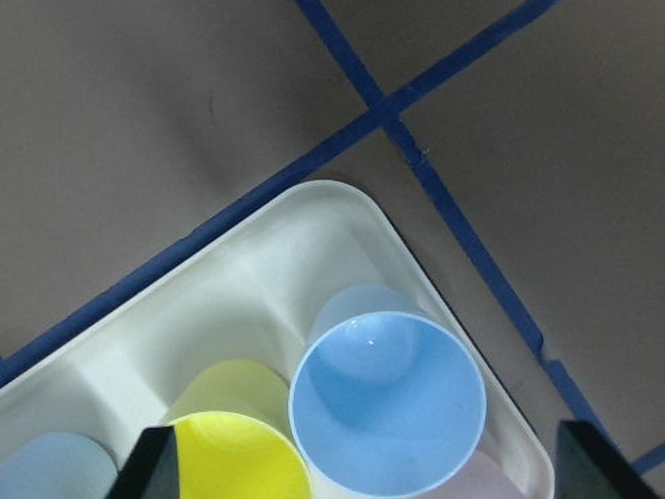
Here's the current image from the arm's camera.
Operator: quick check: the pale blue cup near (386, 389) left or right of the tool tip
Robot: Right
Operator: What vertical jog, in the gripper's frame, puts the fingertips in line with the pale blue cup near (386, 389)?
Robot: Down 4.9 cm
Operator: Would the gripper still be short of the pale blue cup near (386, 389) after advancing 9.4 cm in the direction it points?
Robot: Yes
